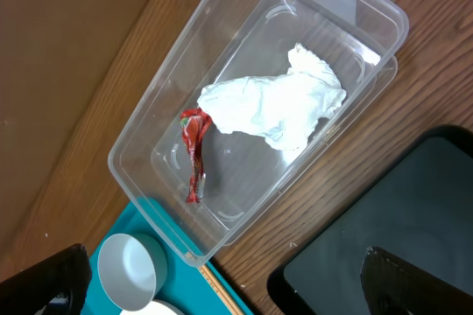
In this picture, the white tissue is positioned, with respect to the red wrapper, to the right.
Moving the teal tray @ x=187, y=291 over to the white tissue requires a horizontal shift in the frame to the right.
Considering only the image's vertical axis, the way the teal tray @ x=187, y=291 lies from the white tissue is down.
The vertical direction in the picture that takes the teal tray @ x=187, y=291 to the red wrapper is up.
